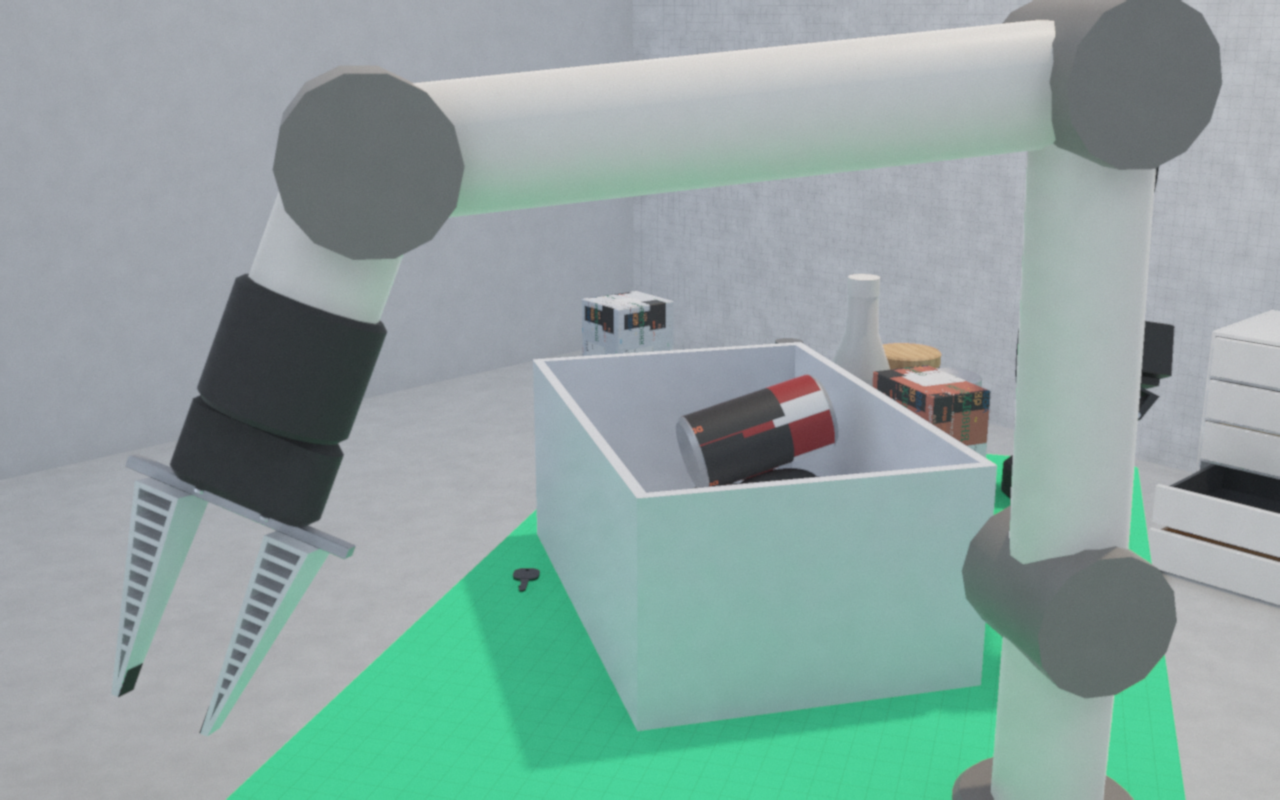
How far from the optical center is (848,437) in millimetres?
1190

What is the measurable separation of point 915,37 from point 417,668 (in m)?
0.611

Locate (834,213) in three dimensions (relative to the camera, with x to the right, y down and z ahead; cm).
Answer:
(58.6, -56.2, 411.7)

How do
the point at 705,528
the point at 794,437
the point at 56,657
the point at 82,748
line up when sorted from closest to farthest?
the point at 705,528 → the point at 794,437 → the point at 82,748 → the point at 56,657

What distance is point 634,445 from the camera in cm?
128.5

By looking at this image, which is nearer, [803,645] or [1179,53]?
[1179,53]

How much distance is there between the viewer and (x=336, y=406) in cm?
62.3

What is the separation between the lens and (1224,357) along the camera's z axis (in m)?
2.869

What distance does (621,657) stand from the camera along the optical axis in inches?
38.28

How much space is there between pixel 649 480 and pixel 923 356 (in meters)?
0.299

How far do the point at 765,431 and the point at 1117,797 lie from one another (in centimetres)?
41.1

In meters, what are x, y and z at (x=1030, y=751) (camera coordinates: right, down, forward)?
(0.218, 0.196, 0.761)

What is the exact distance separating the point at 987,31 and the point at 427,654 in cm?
63.6

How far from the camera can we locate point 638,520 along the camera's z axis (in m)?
0.897

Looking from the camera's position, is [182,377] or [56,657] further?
[182,377]

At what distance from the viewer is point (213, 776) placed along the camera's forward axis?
2.093 metres

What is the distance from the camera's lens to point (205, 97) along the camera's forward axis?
11.771 ft

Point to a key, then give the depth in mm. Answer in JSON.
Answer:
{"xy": [525, 577], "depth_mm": 1185}
